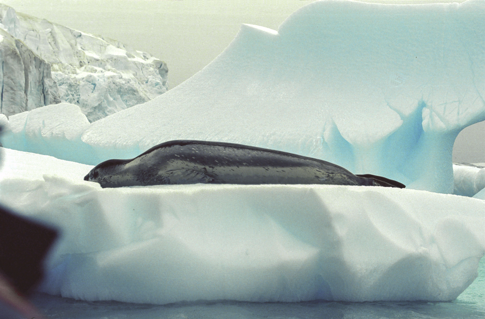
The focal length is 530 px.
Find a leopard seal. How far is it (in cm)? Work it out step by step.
Position in the image: (225, 168)
Edge pixels: (96, 166), (402, 185)
Apparent span = √((402 − 96)² + (185 − 166)²) = 307 px
Physical span ≈ 285.0 cm
Depth = focal length × physical span ÷ apparent span = 530 × 285.0 ÷ 307 = 492.0 cm
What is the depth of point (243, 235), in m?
4.365
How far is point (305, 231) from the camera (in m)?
4.422
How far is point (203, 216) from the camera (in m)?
4.347
